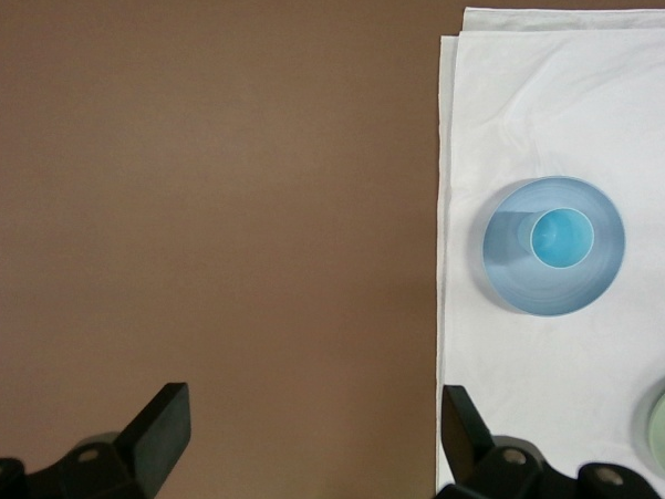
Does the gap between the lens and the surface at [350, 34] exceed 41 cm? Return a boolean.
True
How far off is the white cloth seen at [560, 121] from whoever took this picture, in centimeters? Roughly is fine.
58
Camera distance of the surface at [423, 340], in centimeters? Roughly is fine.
64
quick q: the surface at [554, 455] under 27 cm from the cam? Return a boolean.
False
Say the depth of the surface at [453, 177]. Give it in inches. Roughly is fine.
24
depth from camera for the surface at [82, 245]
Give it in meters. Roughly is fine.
0.65
